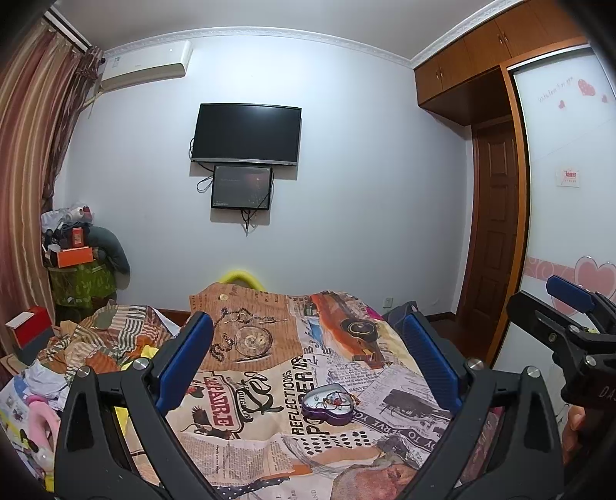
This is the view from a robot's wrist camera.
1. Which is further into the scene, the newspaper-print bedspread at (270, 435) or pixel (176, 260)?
Looks like pixel (176, 260).
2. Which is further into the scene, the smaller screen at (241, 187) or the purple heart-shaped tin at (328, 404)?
Looks like the smaller screen.
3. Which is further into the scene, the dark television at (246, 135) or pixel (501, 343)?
Looks like the dark television at (246, 135).
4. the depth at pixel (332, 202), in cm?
166.9 cm from the camera.
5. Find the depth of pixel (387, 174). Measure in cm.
It's 172.3 cm away.
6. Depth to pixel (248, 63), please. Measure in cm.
Close to 136.4 cm.
